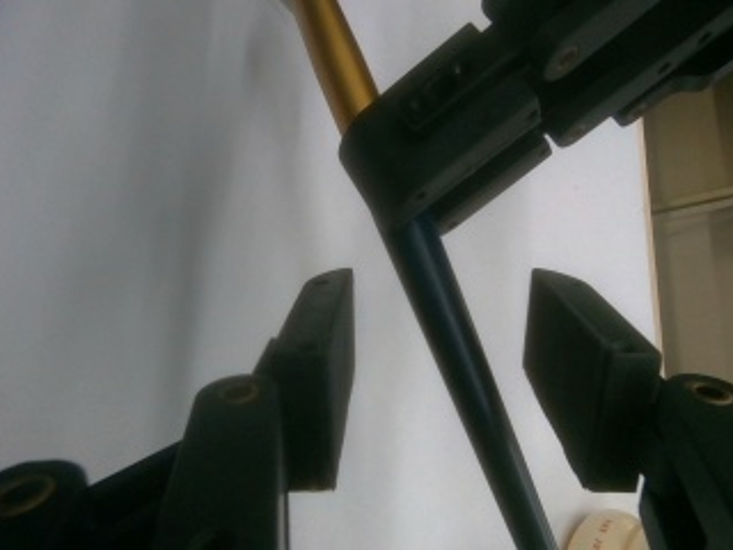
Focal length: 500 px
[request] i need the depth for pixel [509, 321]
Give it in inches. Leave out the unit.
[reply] 10.6
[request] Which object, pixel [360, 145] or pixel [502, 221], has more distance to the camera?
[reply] pixel [502, 221]
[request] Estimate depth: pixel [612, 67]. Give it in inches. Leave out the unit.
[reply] 4.2
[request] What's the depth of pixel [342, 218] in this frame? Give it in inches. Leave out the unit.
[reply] 7.6
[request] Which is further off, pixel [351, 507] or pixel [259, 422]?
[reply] pixel [351, 507]
